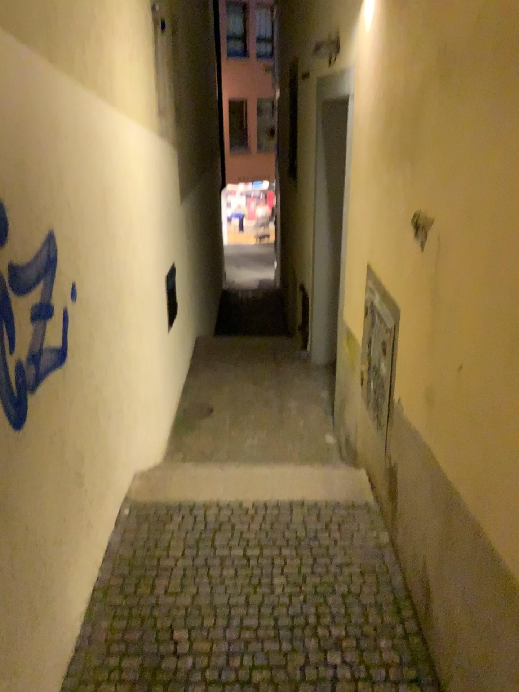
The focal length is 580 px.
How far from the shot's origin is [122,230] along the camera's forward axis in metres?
3.11

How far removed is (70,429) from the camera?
7.18 feet

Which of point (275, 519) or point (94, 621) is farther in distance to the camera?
point (275, 519)

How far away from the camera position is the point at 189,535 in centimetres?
281

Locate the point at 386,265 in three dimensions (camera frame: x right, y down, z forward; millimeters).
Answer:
(629, -361, 2828)

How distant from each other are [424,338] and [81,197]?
1.49m

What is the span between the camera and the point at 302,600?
2.38 m

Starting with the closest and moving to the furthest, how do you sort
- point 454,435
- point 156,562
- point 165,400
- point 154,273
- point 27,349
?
point 27,349 < point 454,435 < point 156,562 < point 154,273 < point 165,400

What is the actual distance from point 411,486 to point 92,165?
6.42 feet

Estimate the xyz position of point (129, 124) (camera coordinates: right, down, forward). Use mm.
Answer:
(-760, -1264, 3402)

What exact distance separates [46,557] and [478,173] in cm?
180

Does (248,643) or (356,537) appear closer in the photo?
(248,643)

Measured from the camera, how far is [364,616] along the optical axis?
2281mm

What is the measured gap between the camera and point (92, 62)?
8.40 feet

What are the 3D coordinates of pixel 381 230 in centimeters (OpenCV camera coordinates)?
(63, -56, 295)

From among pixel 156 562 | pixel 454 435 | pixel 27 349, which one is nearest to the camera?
pixel 27 349

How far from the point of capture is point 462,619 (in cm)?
180

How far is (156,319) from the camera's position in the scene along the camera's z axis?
420cm

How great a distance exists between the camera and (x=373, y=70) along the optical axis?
10.3 ft

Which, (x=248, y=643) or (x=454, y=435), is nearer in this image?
(x=454, y=435)

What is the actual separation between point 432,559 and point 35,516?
1.40 metres

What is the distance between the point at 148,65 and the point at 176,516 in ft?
9.50

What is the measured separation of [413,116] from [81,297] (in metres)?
1.52
